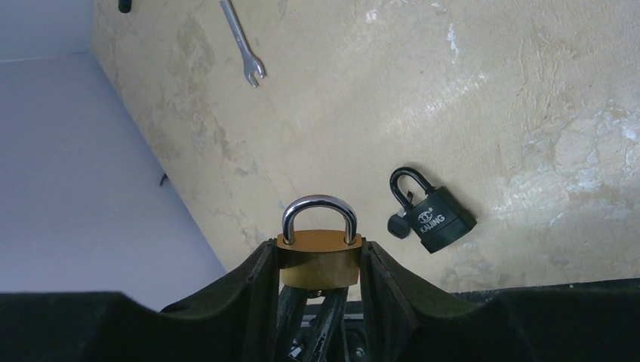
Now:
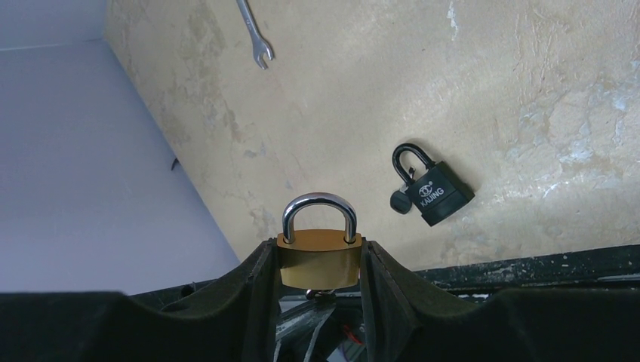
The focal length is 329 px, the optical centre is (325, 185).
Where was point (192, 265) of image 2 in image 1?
[182, 285]
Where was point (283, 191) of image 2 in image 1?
[275, 210]
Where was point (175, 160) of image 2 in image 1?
[164, 176]
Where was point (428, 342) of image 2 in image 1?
on the gripper
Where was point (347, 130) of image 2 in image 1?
[342, 151]
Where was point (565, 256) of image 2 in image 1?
[572, 285]
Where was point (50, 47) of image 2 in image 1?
[33, 61]
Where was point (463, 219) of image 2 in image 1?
[463, 246]
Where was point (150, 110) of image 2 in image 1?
[138, 125]
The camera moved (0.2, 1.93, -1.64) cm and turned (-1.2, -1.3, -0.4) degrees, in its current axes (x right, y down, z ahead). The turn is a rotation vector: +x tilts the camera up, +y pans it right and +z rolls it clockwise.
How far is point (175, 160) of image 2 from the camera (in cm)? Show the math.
Match in image 1: (164, 176)
Lens distortion: small
Without the rotation = (164, 176) rotated by (1.2, 1.3, 0.4) degrees = (173, 168)
Parallax in y = 168 - 160 = 8 px, too small to triangulate
Estimated depth ≈ 80.0 cm
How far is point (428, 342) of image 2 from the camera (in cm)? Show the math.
Match in image 1: it moves with the camera, so can't triangulate
Estimated depth ≈ 5.4 cm
